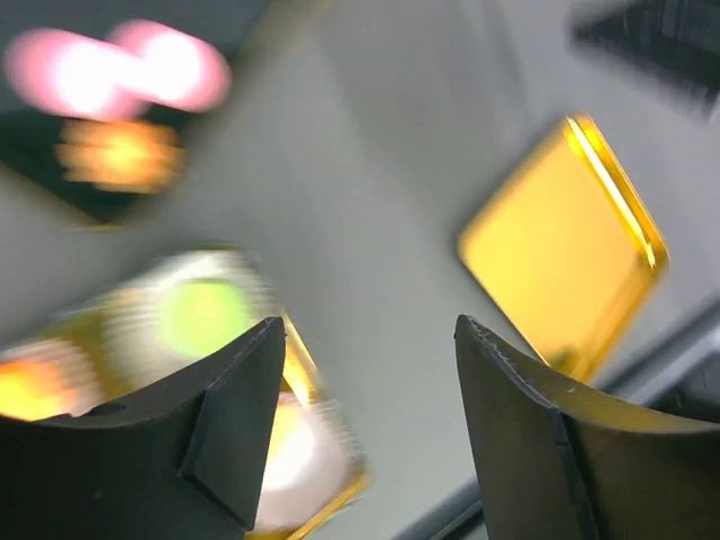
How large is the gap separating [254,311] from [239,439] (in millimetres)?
176

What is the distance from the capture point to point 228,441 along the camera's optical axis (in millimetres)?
92

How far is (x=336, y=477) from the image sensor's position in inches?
10.48

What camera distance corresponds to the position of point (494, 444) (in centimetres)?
10.2

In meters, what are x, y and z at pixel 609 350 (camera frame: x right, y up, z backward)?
(0.222, -0.073, -0.397)

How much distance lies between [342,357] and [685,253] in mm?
369

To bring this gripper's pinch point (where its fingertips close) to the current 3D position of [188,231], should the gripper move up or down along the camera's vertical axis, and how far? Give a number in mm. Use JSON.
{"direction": "up", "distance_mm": 43}

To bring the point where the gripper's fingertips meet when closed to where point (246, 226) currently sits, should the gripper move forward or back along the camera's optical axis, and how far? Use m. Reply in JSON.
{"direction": "forward", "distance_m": 0.124}

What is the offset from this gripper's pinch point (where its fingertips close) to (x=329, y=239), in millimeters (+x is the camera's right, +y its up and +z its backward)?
(-25, 40, -145)

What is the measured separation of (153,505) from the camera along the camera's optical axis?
0.064 meters

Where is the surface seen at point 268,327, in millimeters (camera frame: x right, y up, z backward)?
(-29, -17, -132)

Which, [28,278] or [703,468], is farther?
[28,278]

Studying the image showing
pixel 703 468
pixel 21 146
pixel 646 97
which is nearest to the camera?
pixel 703 468

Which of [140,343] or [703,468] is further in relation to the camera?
[140,343]

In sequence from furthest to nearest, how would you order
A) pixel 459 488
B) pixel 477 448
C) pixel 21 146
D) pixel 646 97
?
pixel 646 97 → pixel 459 488 → pixel 21 146 → pixel 477 448

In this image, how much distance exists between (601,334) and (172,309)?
0.354 m

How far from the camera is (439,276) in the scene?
327 mm

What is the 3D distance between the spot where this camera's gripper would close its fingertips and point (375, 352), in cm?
16.5

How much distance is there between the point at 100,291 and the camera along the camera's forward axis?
24.5 centimetres

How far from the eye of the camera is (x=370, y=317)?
0.307 m

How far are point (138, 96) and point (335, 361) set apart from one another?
0.199 meters

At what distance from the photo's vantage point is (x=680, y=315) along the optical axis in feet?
1.424

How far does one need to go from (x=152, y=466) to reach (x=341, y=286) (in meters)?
0.238

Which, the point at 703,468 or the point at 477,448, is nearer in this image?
the point at 703,468

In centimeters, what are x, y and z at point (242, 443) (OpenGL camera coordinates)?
(-2.9, -4.0, -10.2)

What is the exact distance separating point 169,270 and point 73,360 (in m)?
0.065

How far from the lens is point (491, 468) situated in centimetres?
10.6
